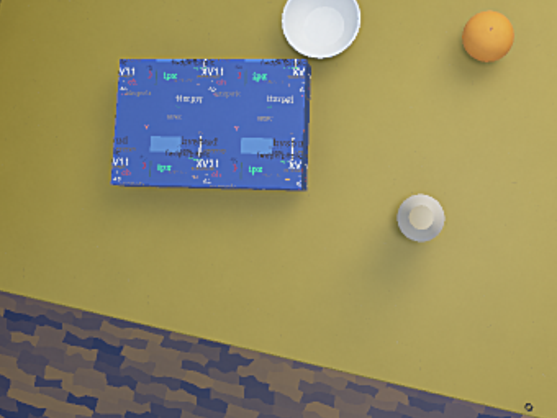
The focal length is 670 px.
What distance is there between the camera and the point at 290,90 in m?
0.953

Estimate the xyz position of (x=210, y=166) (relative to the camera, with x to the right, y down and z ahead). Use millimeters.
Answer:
(-97, -62, 973)

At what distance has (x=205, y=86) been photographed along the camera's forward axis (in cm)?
97.9

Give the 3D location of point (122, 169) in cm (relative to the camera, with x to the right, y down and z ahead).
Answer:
(-22.8, -5.9, 99.9)

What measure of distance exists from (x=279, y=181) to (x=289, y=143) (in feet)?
0.182

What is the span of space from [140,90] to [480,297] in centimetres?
57.7

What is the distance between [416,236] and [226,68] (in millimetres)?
370

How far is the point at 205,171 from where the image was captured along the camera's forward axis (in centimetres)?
97.5

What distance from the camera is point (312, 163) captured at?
3.270 ft

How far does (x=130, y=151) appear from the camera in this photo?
3.274 ft

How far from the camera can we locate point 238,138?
967 mm

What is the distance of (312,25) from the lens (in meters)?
0.998

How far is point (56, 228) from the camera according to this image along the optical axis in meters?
1.072

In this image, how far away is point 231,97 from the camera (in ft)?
3.183

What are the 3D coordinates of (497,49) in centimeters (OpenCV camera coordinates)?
(30.3, -21.9, 89.3)

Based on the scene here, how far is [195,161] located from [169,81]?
12.7 centimetres
